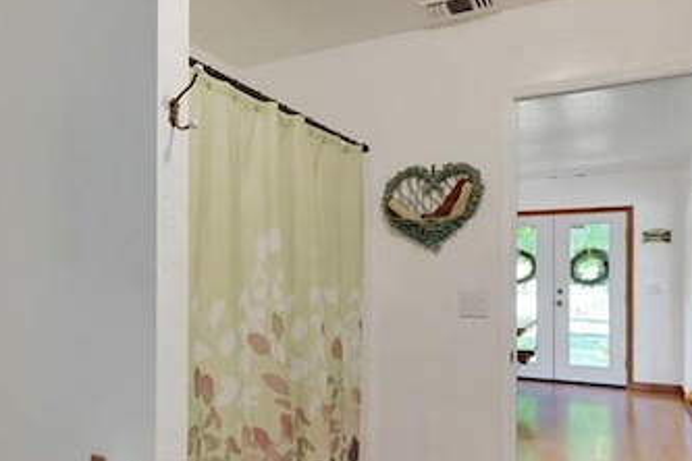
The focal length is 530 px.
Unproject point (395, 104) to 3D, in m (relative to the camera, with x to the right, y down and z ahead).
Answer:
(0.21, -0.60, 2.74)

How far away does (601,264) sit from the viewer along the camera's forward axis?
6907 millimetres

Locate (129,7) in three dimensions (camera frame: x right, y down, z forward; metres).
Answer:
(-0.53, -0.53, 1.25)

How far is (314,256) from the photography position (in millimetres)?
2177

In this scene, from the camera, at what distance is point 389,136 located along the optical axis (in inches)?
108

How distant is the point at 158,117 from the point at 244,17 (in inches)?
56.3

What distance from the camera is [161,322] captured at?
1.17 metres

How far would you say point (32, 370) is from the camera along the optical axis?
130cm

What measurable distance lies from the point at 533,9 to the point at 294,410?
6.49ft

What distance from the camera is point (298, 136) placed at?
6.93 feet

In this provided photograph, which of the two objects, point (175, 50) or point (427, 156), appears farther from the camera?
point (427, 156)

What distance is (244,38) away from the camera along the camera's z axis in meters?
2.67

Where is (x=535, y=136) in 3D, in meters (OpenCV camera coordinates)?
(1.47, -0.74, 4.78)

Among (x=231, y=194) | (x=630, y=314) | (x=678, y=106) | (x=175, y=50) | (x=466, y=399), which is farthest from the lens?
(x=630, y=314)

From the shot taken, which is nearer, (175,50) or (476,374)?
(175,50)

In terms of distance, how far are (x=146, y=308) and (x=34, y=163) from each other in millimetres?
563

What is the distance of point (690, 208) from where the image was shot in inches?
239

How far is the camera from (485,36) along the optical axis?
8.56 ft

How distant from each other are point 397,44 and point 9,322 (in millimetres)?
2155

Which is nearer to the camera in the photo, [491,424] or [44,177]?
[44,177]

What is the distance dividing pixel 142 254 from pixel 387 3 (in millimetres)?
1732

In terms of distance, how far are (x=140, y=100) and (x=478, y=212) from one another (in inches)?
67.7

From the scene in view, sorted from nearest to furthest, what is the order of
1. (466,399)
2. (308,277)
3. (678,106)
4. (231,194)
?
(231,194)
(308,277)
(466,399)
(678,106)
